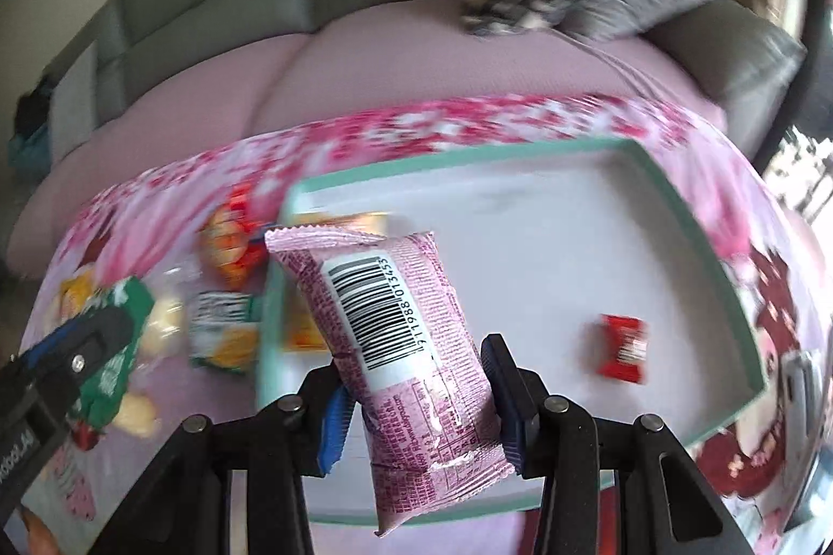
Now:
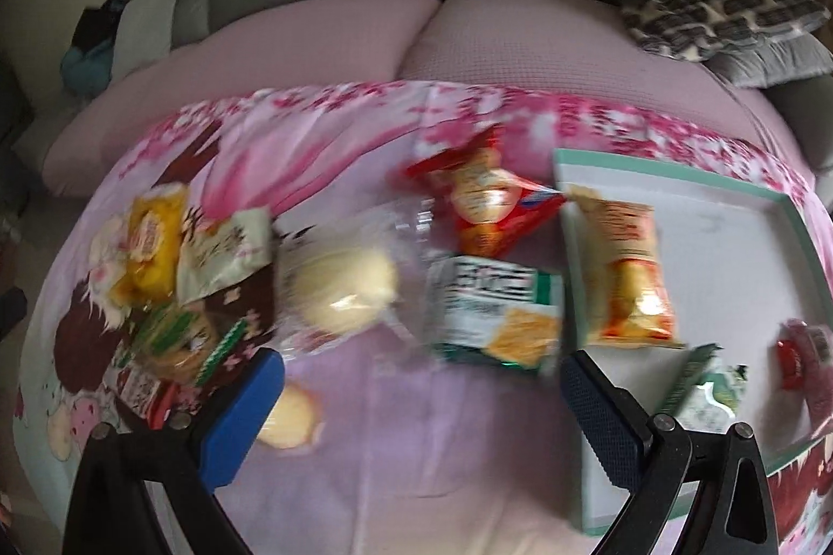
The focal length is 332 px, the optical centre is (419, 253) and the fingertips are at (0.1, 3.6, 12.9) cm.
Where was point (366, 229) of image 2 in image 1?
[163, 282]
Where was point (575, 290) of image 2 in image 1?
[272, 309]
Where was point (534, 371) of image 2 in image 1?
[244, 373]
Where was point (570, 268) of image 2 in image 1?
[270, 292]
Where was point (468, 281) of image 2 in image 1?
[203, 311]
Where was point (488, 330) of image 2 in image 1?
[213, 344]
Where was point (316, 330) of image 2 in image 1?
[144, 356]
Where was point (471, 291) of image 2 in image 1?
[205, 318]
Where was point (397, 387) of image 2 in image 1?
[188, 391]
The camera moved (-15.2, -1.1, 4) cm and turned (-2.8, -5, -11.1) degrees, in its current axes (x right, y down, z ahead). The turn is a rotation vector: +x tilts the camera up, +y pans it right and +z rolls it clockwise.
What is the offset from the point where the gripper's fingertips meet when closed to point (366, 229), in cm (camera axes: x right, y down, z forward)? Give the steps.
Same point in image 1: (163, 282)
Lens distortion: too large to triangulate
Estimated depth ≈ 16.7 cm
Right of the camera = (x − centre x) × depth ÷ focal length = (366 − 419) × 16.7 ÷ 332 = -2.7 cm
Down from the camera = (y − centre y) × depth ÷ focal length = (229 − 253) × 16.7 ÷ 332 = -1.2 cm
From the fingertips = (right, down, depth) − fingertips = (-2.7, -1.2, 16.7) − (0.1, 3.6, 12.9) = (-2.8, -4.8, 3.8) cm
Would closing now pinch that exact spot? no
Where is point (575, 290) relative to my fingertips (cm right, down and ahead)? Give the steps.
Same point in image 1: (272, 309)
Lens distortion: too large to triangulate
Estimated depth ≈ 15.0 cm
Right of the camera ≈ 7.7 cm
Down from the camera ≈ 1.8 cm
From the fingertips = (right, down, depth) − fingertips = (7.7, 1.8, 15.0) − (0.1, 3.6, 12.9) = (7.6, -1.8, 2.1) cm
Would closing now pinch that exact spot? no
